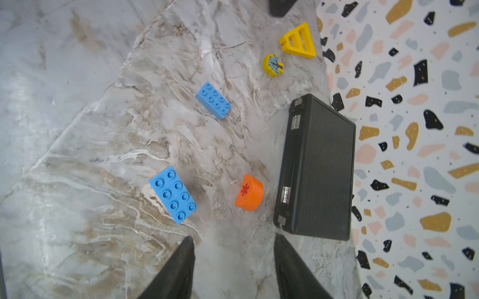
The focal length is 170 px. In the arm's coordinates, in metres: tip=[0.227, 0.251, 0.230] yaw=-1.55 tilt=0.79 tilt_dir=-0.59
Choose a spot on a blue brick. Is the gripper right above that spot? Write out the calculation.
Blue brick: pixel (168, 187)
Where the gripper would land: (181, 206)
Gap right in the picture ~ -0.017 m
Gap up in the picture ~ 0.022 m
Picture right, in the arm's axes = (cos(yaw), sin(yaw)) = (cos(-1.55), sin(-1.55)) = (0.021, -1.000)
Picture up, in the arm's axes = (-sin(yaw), cos(yaw)) = (1.000, 0.021)
Move = gap right * picture right + gap up * picture up = -0.017 * (0.021, -1.000) + 0.022 * (1.000, 0.021) = (0.022, 0.017) m
New position = tip + move = (0.227, 0.251) + (0.022, 0.017) = (0.249, 0.268) m
Distance to move = sqrt(0.022**2 + 0.017**2) = 0.028 m
Lined up (within 0.02 m)? 0.028 >= 0.02, so no
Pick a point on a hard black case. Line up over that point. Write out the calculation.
Hard black case: pixel (313, 206)
Where the gripper would land: (181, 206)
Gap right in the picture ~ 0.285 m
Gap up in the picture ~ -0.021 m
Picture right, in the arm's axes = (cos(yaw), sin(yaw)) = (cos(-1.55), sin(-1.55)) = (0.021, -1.000)
Picture up, in the arm's axes = (-sin(yaw), cos(yaw)) = (1.000, 0.021)
Move = gap right * picture right + gap up * picture up = 0.285 * (0.021, -1.000) + (-0.021) * (1.000, 0.021) = (-0.015, -0.285) m
New position = tip + move = (0.227, 0.251) + (-0.015, -0.285) = (0.212, -0.034) m
Distance to move = sqrt((-0.015)**2 + (-0.285)**2) = 0.285 m
Lined up before the move (within 0.02 m)? 0.285 >= 0.02, so no
